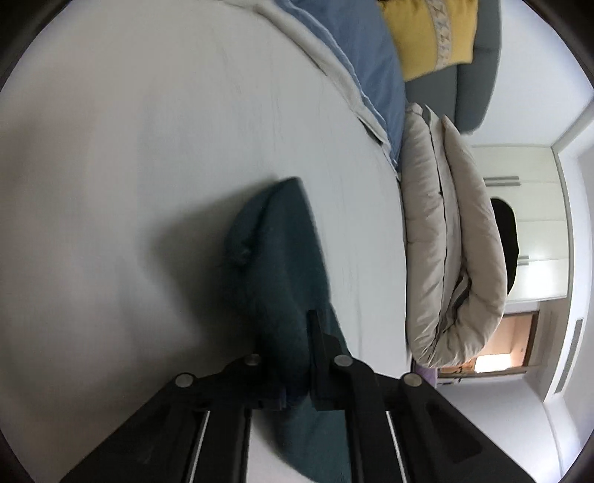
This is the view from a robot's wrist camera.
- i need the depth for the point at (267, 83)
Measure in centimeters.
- It's about 10.4 centimeters away.
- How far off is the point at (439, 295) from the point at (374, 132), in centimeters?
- My estimate is 41.0 centimeters.
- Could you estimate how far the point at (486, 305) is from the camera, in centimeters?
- The depth is 42.0 centimeters.
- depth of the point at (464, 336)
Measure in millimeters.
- It's 437 millimeters away.
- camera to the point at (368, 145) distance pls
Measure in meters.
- Somewhere near 0.285 meters.
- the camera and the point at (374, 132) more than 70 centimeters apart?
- No.
